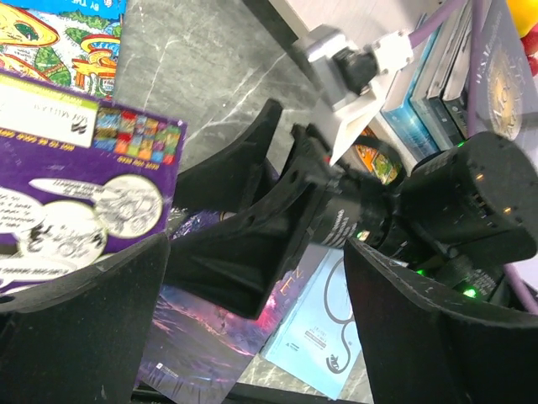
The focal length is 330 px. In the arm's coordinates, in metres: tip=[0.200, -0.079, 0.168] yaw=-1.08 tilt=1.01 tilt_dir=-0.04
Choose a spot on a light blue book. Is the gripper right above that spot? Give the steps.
Light blue book: at (314, 345)
Where the gripper would land: (214, 233)
Error right in the picture ≈ 0.196 m
Error up in the picture ≈ -0.167 m
Picture right, in the arm's axes = (cos(yaw), sin(yaw)) = (cos(-1.08), sin(-1.08)) = (0.471, -0.882)
Picture up, in the arm's axes = (-sin(yaw), cos(yaw)) = (0.882, 0.471)
Move = error right * picture right + error up * picture up = 0.196 * (0.471, -0.882) + (-0.167) * (0.882, 0.471) = (-0.055, -0.252) m
Target = tip + move = (0.200, -0.079) + (-0.055, -0.252) = (0.145, -0.331) m
Distance to move = sqrt((-0.055)^2 + (-0.252)^2) = 0.258 m
Lined up (within 0.02 m)? 0.258 >= 0.02, so no
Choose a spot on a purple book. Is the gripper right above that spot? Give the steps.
Purple book: at (200, 347)
Where the gripper would land: (214, 233)
Error right in the picture ≈ 0.043 m (measured in the arm's xy plane; from this camera angle, the point appears left of the landing spot)
Error up in the picture ≈ -0.121 m
Picture right, in the arm's axes = (cos(yaw), sin(yaw)) = (cos(-1.08), sin(-1.08)) = (0.471, -0.882)
Picture up, in the arm's axes = (-sin(yaw), cos(yaw)) = (0.882, 0.471)
Move = error right * picture right + error up * picture up = 0.043 * (0.471, -0.882) + (-0.121) * (0.882, 0.471) = (-0.086, -0.095) m
Target = tip + move = (0.200, -0.079) + (-0.086, -0.095) = (0.114, -0.174) m
Distance to move = sqrt((-0.086)^2 + (-0.095)^2) = 0.128 m
Lined up (within 0.02 m)? 0.128 >= 0.02, so no
